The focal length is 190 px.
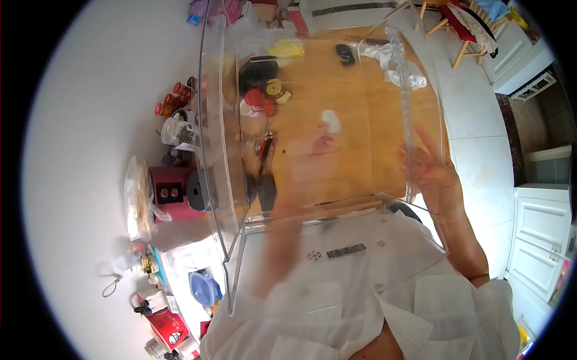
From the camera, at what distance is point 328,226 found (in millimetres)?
324

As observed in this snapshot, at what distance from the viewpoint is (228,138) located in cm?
69.4

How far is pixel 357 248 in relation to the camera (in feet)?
0.808

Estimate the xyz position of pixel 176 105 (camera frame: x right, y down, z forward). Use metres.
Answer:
(-0.729, -0.453, 0.810)

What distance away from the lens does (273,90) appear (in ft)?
2.012

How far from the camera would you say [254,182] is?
721mm

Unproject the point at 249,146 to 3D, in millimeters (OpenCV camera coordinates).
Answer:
(-219, -155, 726)

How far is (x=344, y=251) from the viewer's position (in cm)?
24.4

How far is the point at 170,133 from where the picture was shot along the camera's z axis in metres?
0.543

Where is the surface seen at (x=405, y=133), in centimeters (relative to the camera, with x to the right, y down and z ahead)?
(16.0, -8.0, 24.9)

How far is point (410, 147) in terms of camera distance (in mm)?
249

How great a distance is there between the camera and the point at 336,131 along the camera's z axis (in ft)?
1.112
